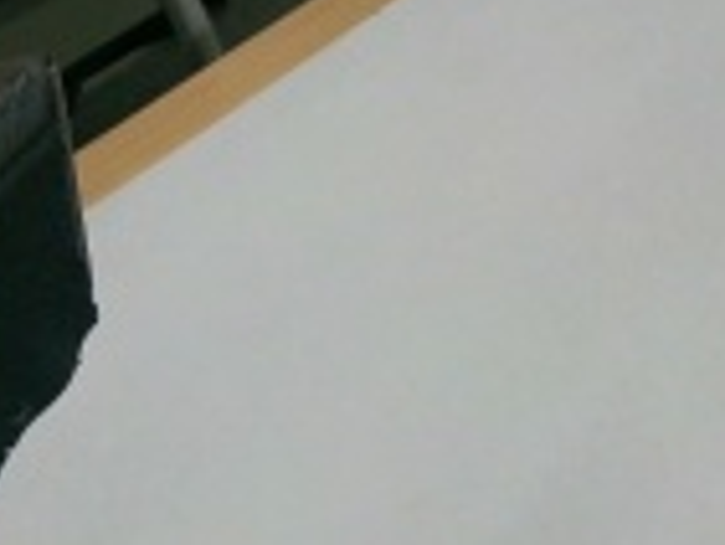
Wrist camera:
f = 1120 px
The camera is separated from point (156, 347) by 38.2 cm.
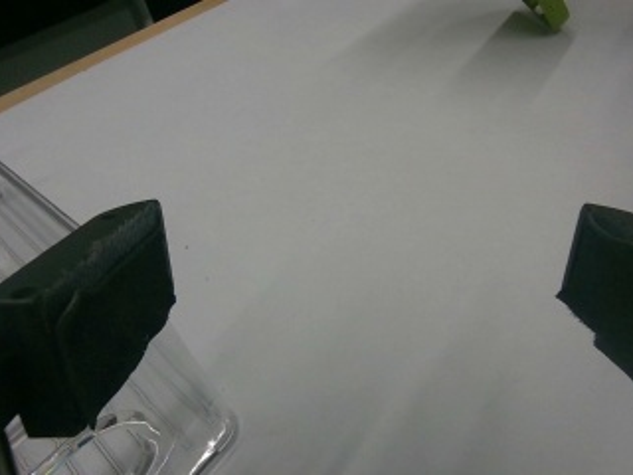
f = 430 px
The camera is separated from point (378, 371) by 15.9 cm.
